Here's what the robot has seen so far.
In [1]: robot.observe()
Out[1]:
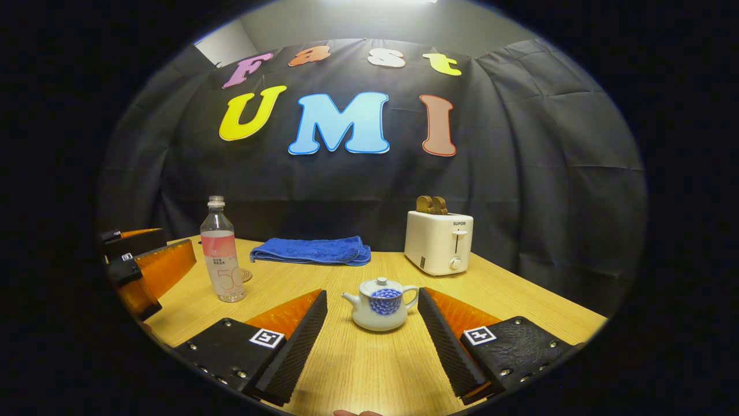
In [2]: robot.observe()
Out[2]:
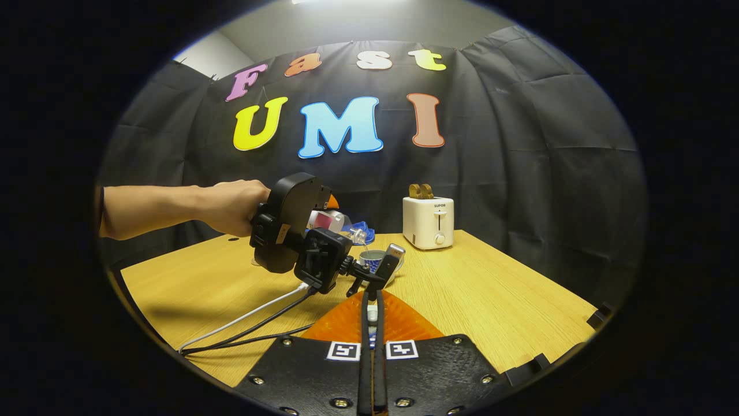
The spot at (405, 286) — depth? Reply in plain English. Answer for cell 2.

Somewhere near 33.5 cm.

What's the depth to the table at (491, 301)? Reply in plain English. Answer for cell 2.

Depth: 23.0 cm.

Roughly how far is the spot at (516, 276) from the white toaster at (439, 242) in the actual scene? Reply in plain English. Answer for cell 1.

I get 25.5 cm.

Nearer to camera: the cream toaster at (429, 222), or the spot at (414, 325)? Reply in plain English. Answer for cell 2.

Looks like the spot at (414, 325).

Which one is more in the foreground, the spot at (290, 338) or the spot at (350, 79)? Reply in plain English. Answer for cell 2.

the spot at (290, 338)

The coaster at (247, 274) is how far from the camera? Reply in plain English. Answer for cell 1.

About 33.6 cm.

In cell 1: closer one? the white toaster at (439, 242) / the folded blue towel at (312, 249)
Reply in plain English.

The white toaster is closer to the camera.

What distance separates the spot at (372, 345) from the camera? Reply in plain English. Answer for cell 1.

Its depth is about 18.0 cm.

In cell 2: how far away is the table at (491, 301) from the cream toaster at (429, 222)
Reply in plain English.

~31.5 cm

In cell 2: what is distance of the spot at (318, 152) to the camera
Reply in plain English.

I'd say 71.6 cm.

